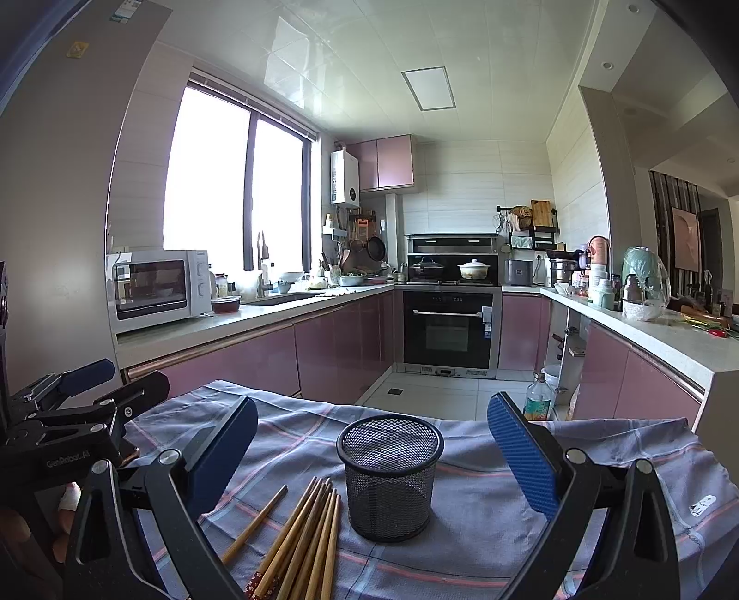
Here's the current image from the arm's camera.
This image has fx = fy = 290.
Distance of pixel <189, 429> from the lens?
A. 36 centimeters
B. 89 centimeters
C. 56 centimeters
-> A.
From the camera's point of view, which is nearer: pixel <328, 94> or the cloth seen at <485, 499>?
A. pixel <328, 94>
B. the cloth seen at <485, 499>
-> B.
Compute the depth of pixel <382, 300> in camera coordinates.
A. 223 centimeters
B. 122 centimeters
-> A.
